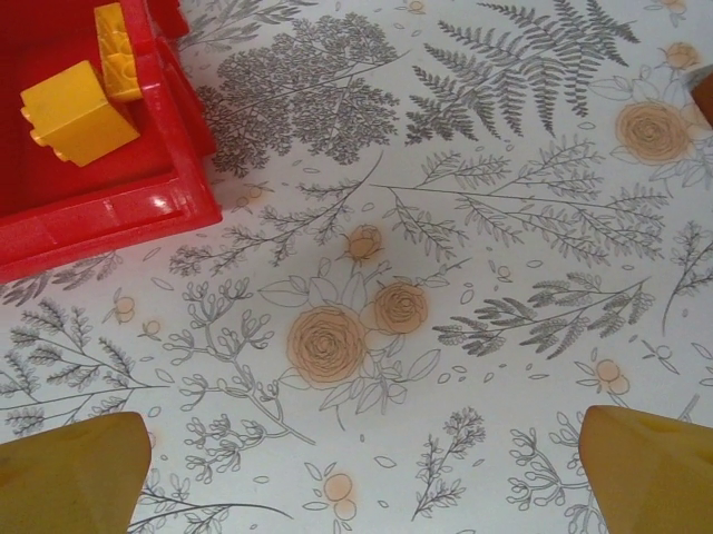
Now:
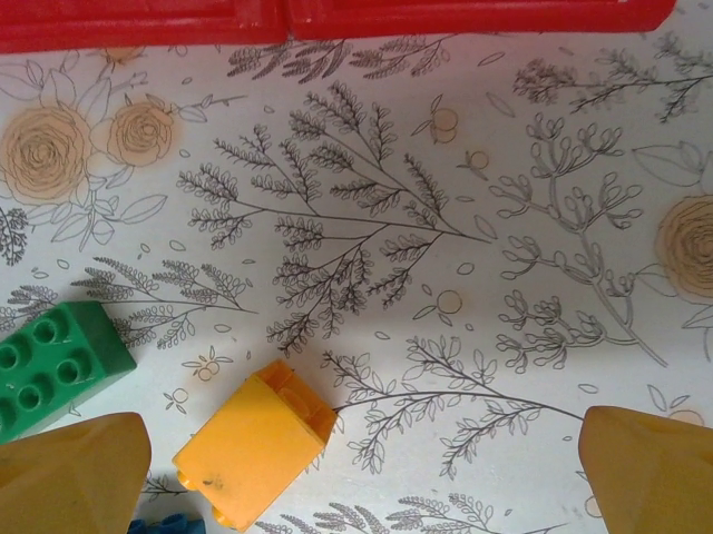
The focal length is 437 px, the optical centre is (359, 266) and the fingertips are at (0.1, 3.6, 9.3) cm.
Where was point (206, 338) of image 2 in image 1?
out of view
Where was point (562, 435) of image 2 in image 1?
[248, 525]
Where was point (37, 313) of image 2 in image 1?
out of view
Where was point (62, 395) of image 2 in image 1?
out of view
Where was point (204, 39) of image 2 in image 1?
out of view
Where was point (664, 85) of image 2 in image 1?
[271, 240]
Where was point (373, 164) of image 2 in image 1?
[77, 351]
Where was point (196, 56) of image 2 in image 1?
out of view
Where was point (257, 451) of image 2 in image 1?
out of view
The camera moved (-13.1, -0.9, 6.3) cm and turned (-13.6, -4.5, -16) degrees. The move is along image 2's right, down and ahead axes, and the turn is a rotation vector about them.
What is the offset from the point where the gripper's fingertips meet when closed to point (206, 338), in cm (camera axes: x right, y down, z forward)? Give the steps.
Same point in image 1: out of view, so can't triangulate
Depth: about 16.7 cm
Right of the camera = (x - centre x) * depth / focal length = (206 - 359) * 16.7 / 437 = -5.8 cm
Down from the camera = (y - centre y) * depth / focal length = (338 - 266) * 16.7 / 437 = 2.8 cm
From the fingertips = (right, down, depth) - fingertips = (-5.8, 2.8, 16.7) - (0.1, 3.6, 9.3) = (-5.9, -0.8, 7.4) cm
Would the fingertips close on that exact spot? no
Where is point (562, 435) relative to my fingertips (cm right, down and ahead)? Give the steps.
Same point in image 1: (248, 525)
Lens distortion: small
Corrected for the turn = (248, 525) rotated by (13.6, 4.5, 16) degrees = (246, 367)
Disparity in x = 246 - 562 = -316 px
Pixels from centre = 246 - 359 = -113 px
Depth = (focal length * move right - pixels from centre * move ahead) / disparity = (437 * (-13.1) - (-113) * 6.3) / (-316) = (-5724.7 - (-711.9)) / (-316) = -5012.8 / (-316) = 15.9 cm
Right of the camera = (x - centre x) * depth / focal length = (562 - 359) * 15.9 / 437 = 7.4 cm
Down from the camera = (y - centre y) * depth / focal length = (435 - 266) * 15.9 / 437 = 6.1 cm
From the fingertips = (right, down, depth) - fingertips = (7.4, 6.1, 15.9) - (0.1, 3.6, 9.3) = (7.3, 2.5, 6.6) cm
Would the fingertips close on that exact spot? no
